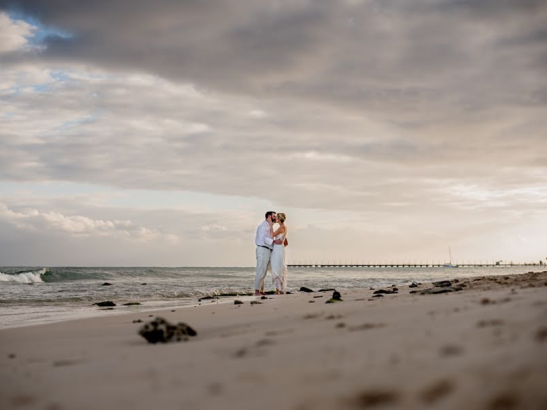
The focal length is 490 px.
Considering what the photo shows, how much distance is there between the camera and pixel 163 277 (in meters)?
40.3

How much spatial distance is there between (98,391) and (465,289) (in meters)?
6.90

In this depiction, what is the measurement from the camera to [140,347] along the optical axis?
4.48 meters

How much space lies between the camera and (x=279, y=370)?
110 inches

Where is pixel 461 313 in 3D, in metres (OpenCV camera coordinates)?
(1.61, 0.93, 4.22)

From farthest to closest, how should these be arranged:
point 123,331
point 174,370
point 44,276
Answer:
point 44,276 > point 123,331 > point 174,370

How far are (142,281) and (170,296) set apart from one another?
17.9 meters

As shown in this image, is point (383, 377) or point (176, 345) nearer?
point (383, 377)

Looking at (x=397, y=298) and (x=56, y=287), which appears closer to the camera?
(x=397, y=298)

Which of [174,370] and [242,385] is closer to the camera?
[242,385]

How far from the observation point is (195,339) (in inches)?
190

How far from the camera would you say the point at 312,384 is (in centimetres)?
247

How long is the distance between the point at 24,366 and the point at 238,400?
2504mm

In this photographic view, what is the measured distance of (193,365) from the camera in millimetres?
3281

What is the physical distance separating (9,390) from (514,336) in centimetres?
316

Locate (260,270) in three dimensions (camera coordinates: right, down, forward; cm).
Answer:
(-42, 217, 1606)

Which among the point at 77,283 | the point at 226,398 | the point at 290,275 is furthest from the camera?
the point at 290,275

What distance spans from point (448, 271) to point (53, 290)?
54.2 metres

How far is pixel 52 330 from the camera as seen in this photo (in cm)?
673

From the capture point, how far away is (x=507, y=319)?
350cm

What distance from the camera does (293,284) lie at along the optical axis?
26.7 metres

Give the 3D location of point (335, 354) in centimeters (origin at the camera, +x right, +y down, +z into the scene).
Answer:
(39, 94, 307)

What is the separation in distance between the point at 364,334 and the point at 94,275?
3721cm
